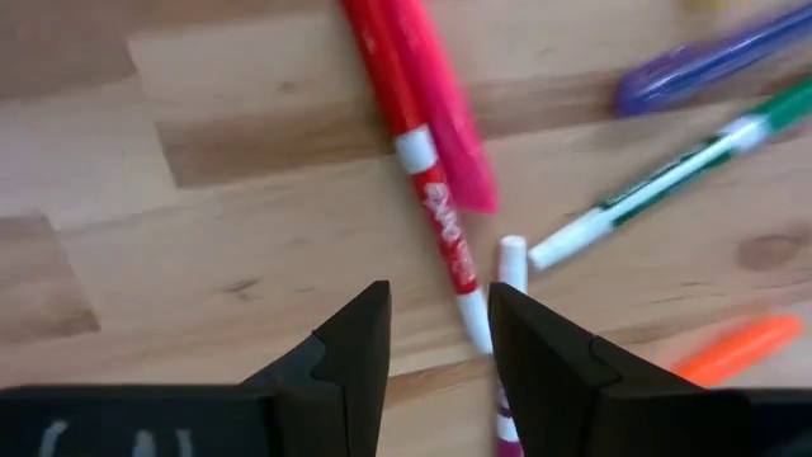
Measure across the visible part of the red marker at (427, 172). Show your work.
Real size ≈ 1.0 cm
Edge pixels: (412, 178), (441, 167)
Size in the image = √((441 − 412)² + (178 − 167)²) = 31 px
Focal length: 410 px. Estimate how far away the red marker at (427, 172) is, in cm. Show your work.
Distance = focal length × real size ÷ size in the image = 410 × 1.0 ÷ 31 = 13.2 cm
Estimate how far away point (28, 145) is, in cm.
11.9
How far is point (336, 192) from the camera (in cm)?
13.5
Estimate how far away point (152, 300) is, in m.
0.141
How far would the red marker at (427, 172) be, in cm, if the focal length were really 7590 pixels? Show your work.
Distance = focal length × real size ÷ size in the image = 7590 × 1.0 ÷ 31 = 244.8 cm
